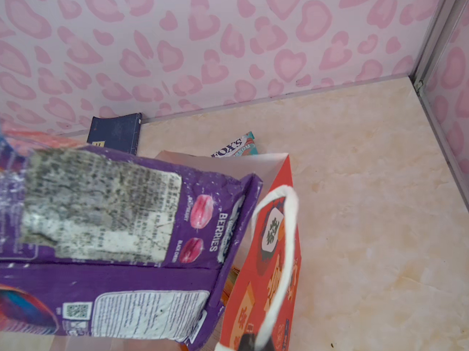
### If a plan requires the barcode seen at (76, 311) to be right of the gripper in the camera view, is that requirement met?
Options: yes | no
no

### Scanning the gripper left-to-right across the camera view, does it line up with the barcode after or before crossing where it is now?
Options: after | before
before

